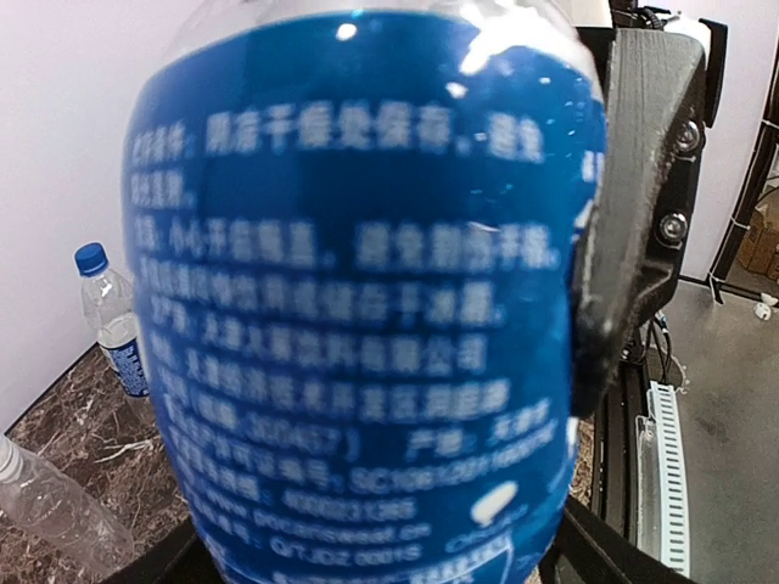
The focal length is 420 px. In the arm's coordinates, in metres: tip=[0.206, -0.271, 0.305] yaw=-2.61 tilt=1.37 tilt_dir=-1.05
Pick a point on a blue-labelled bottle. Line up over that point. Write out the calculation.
Blue-labelled bottle: at (360, 179)
Where the gripper would land: (389, 514)
Offset right in the image ≈ -0.006 m
Offset up in the image ≈ -0.006 m (measured in the arm's xy plane; from this camera angle, the point appears above the landing spot)
Image right, in the arm's axes = (cos(yaw), sin(yaw)) = (cos(-2.61), sin(-2.61)) = (-0.862, -0.507)
Image up, in the arm's axes = (-sin(yaw), cos(yaw)) = (0.507, -0.862)
Move = offset right × image right + offset up × image up = -0.006 × (-0.862, -0.507) + (-0.006) × (0.507, -0.862) = (0.002, 0.008) m
Goal = tip + move = (0.206, -0.271) + (0.002, 0.008) = (0.208, -0.263) m
Length of the move = √(0.002² + 0.008²) = 0.008 m
Lined up to begin with (within 0.02 m)? 0.008 < 0.02, so yes
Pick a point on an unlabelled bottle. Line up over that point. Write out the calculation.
Unlabelled bottle: at (41, 499)
Where the gripper would land: (389, 514)
Offset right in the image ≈ -0.243 m
Offset up in the image ≈ 0.036 m
Image right, in the arm's axes = (cos(yaw), sin(yaw)) = (cos(-2.61), sin(-2.61)) = (-0.862, -0.507)
Image up, in the arm's axes = (-sin(yaw), cos(yaw)) = (0.507, -0.862)
Move = offset right × image right + offset up × image up = -0.243 × (-0.862, -0.507) + 0.036 × (0.507, -0.862) = (0.228, 0.092) m
Goal = tip + move = (0.206, -0.271) + (0.228, 0.092) = (0.434, -0.179) m
Length of the move = √(0.228² + 0.092²) = 0.246 m
Lined up to begin with (within 0.02 m)? 0.246 ≥ 0.02, so no
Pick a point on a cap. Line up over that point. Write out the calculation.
Cap: at (90, 258)
Where the gripper would land: (389, 514)
Offset right in the image ≈ -0.262 m
Offset up in the image ≈ 0.228 m
Image right, in the arm's axes = (cos(yaw), sin(yaw)) = (cos(-2.61), sin(-2.61)) = (-0.862, -0.507)
Image up, in the arm's axes = (-sin(yaw), cos(yaw)) = (0.507, -0.862)
Move = offset right × image right + offset up × image up = -0.262 × (-0.862, -0.507) + 0.228 × (0.507, -0.862) = (0.341, -0.064) m
Goal = tip + move = (0.206, -0.271) + (0.341, -0.064) = (0.547, -0.335) m
Length of the move = √(0.341² + (-0.064)²) = 0.347 m
Lined up to begin with (within 0.02 m)? 0.347 ≥ 0.02, so no
